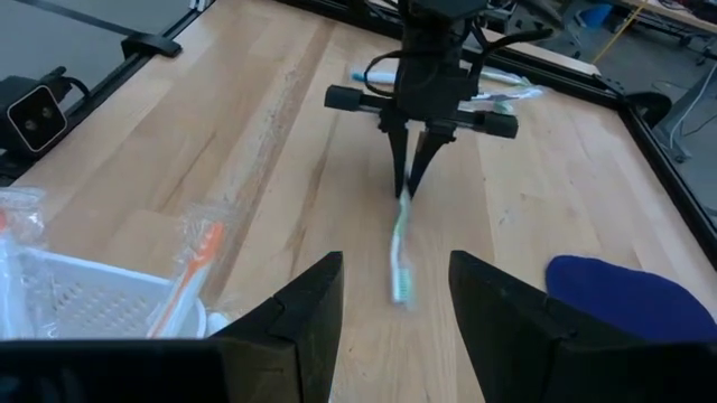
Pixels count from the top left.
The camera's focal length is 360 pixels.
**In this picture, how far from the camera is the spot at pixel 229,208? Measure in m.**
about 0.319 m

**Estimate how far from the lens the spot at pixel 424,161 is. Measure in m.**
about 0.358 m

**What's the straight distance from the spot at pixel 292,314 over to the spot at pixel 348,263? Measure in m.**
about 0.250 m

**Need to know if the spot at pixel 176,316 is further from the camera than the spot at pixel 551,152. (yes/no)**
no

